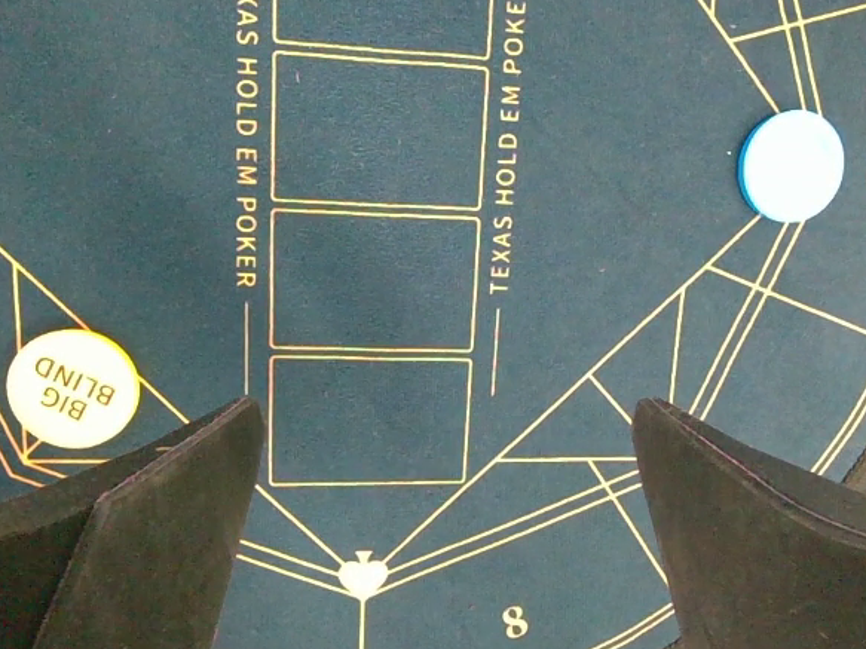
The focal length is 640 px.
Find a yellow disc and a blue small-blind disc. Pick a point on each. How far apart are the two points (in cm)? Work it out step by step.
Yellow disc: at (70, 373), depth ≈ 26.2 cm
Blue small-blind disc: at (792, 150), depth ≈ 28.9 cm
Gap across the image ≈ 32.7 cm
Depth gap = 28.9 - 26.2 = 2.7 cm
Distance = √(gap across the image² + depth gap²) = √(32.7² + 2.7²) = 32.8 cm
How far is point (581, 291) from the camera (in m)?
0.292
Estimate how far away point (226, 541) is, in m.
0.124
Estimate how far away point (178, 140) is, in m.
0.257
